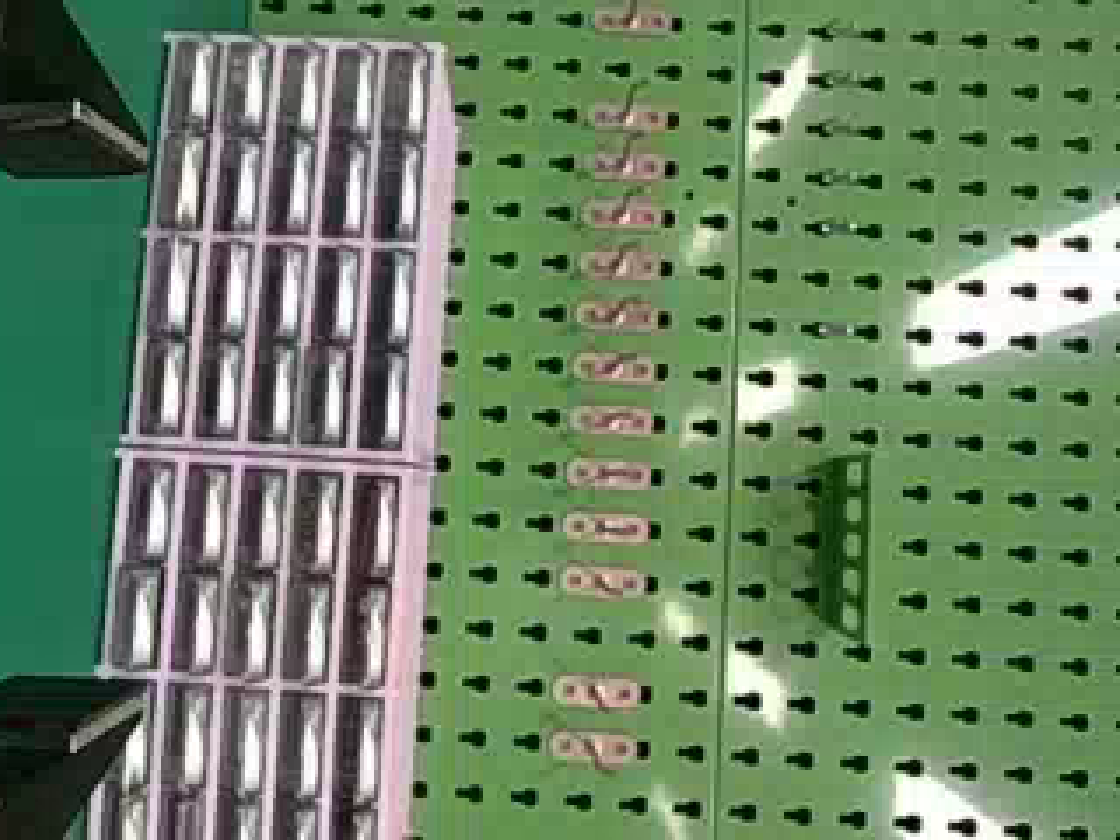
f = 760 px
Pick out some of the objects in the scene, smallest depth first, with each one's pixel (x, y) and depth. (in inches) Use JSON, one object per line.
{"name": "shiny metal part", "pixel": [246, 712], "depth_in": 21.4}
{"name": "shiny metal part", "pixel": [138, 603], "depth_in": 21.4}
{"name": "shiny metal part", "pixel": [197, 628], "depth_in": 21.5}
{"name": "shiny metal part", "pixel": [253, 603], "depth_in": 21.5}
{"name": "shiny metal part", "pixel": [208, 491], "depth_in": 21.9}
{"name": "shiny metal part", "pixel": [264, 495], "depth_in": 21.9}
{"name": "shiny metal part", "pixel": [166, 358], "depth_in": 22.2}
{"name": "shiny metal part", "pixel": [173, 260], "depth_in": 22.4}
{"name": "shiny metal part", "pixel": [183, 159], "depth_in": 22.5}
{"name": "shiny metal part", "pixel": [239, 176], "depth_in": 22.7}
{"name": "shiny metal part", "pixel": [246, 96], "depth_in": 22.7}

